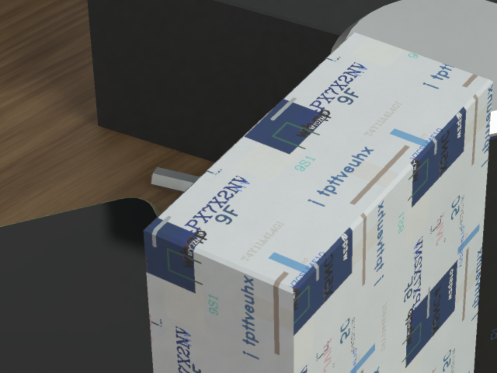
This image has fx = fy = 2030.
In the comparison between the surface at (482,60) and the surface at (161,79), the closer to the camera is the surface at (482,60).
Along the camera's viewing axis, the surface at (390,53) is 50 centimetres out.
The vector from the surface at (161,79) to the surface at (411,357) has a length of 23 centimetres.
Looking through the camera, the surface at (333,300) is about 45 centimetres away.
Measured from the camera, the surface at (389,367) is 49 centimetres away.
